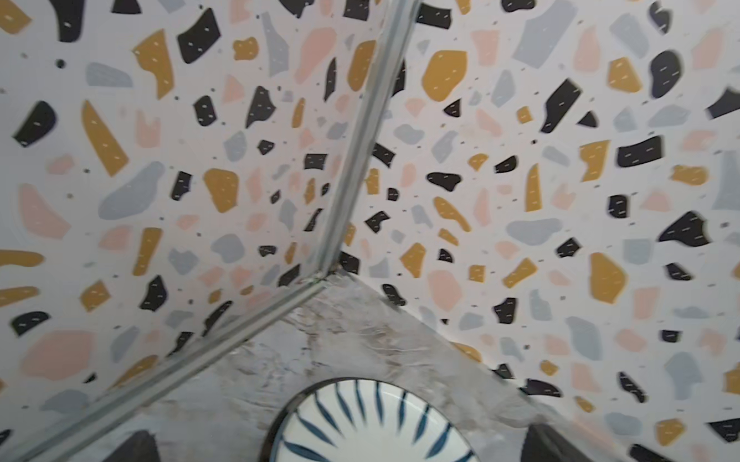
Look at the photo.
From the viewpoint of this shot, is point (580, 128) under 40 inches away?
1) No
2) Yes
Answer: 2
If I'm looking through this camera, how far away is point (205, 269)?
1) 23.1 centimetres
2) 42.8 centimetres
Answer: 2
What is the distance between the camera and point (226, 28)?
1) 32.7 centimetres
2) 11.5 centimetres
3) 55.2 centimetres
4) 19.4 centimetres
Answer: 1
